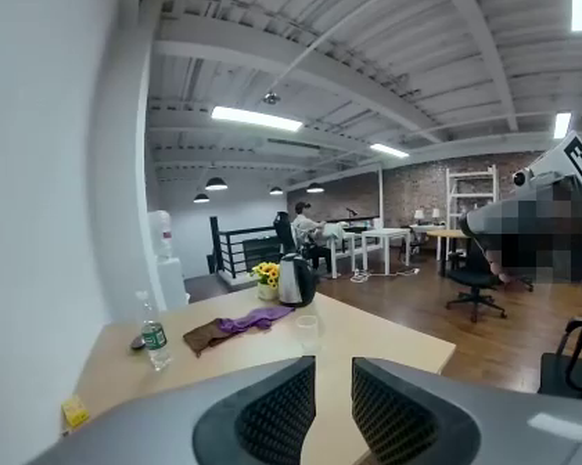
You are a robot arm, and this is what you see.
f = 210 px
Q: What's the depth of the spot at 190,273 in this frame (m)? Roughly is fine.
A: About 5.31 m from the camera.
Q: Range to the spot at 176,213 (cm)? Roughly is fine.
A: That's 528 cm.
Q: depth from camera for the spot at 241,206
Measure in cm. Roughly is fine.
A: Looks like 597 cm.
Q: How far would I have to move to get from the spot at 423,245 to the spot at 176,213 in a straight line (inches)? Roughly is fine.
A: 244 in or so.
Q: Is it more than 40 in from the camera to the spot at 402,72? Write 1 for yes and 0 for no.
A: 1
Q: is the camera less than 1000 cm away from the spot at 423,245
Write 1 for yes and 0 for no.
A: 1
